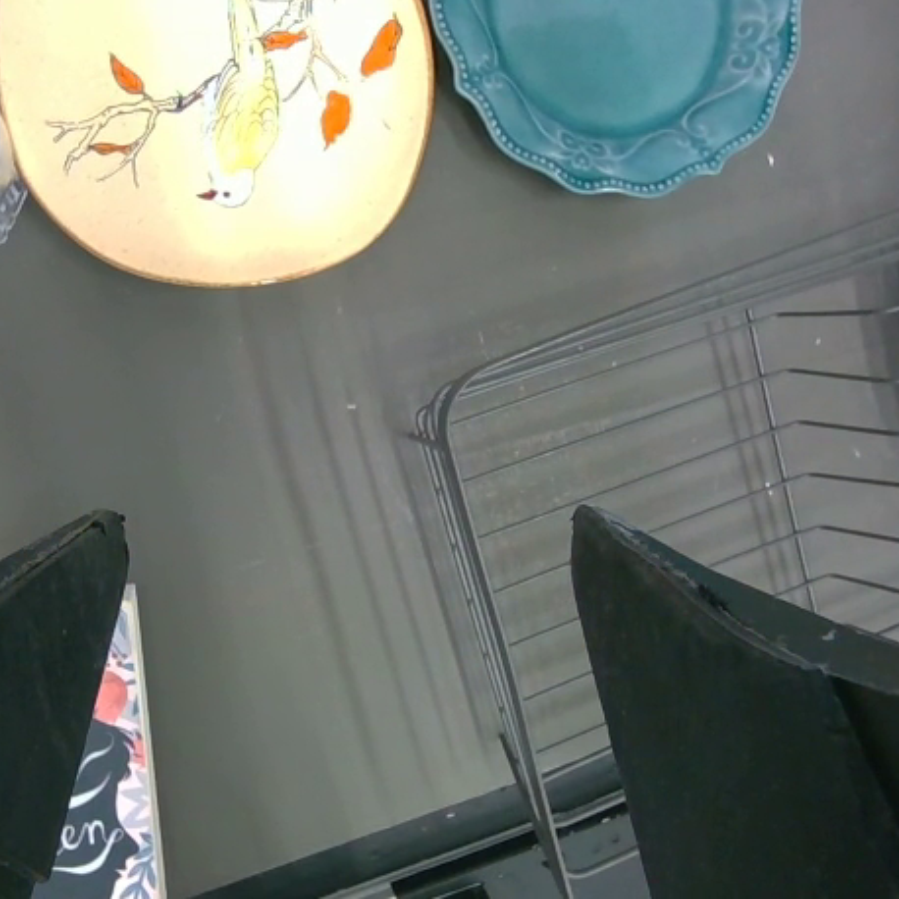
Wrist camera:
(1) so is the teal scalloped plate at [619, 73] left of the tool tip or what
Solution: no
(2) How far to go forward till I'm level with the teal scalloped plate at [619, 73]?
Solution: 32.3 cm
